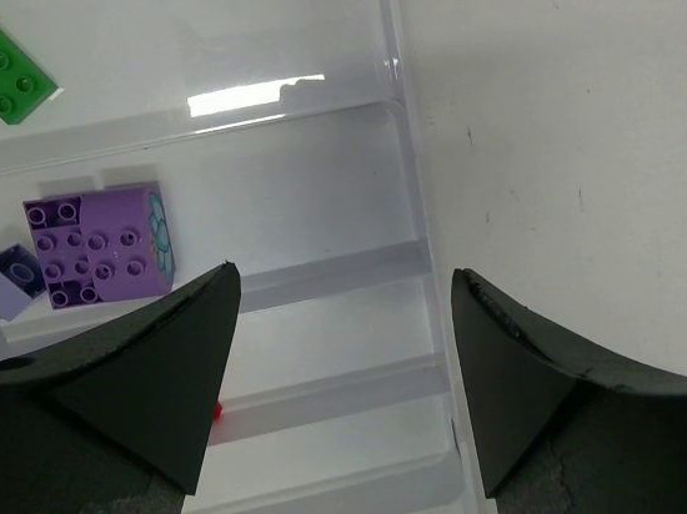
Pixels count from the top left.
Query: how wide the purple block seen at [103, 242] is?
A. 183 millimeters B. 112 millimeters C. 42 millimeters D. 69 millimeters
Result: D
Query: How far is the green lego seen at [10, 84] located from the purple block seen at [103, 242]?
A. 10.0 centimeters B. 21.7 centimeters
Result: A
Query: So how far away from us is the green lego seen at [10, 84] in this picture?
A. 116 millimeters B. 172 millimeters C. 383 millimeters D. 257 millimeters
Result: D
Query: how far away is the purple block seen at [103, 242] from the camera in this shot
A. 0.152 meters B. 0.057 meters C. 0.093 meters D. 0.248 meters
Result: D
